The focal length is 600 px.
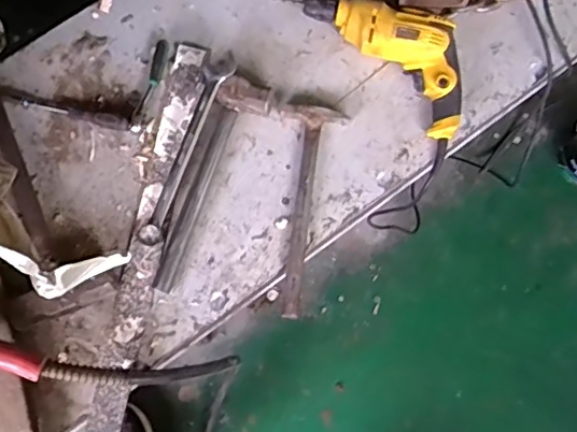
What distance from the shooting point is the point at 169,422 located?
4.224ft

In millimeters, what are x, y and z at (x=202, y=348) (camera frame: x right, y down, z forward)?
(-184, 286, 1296)

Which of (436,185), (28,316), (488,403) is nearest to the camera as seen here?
(28,316)

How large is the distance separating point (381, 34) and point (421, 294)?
0.673 m

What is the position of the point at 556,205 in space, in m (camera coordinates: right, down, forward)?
(0.618, -0.024, 1.389)

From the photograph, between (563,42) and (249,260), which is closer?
(249,260)

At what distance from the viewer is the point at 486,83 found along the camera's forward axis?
2.949 ft

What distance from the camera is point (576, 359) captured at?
1327 mm

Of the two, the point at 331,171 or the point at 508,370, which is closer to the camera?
the point at 331,171

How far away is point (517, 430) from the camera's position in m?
1.242

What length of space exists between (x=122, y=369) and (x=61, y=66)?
0.449 metres

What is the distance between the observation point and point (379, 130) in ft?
2.888

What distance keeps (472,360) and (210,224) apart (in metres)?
0.761

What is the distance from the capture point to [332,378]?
52.10 inches

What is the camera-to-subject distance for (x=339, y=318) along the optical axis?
1.350 m

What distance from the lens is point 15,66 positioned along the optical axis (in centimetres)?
88.8

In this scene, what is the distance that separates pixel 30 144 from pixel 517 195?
1040mm

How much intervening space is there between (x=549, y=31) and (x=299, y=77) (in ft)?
1.280

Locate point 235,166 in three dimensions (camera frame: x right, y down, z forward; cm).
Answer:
(-7.6, -7.2, 86.4)

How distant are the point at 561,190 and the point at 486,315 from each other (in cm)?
34.0

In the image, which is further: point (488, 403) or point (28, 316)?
point (488, 403)

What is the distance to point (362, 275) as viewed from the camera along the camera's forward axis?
136.6cm

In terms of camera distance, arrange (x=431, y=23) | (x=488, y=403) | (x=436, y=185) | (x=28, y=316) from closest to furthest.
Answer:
1. (x=28, y=316)
2. (x=431, y=23)
3. (x=488, y=403)
4. (x=436, y=185)
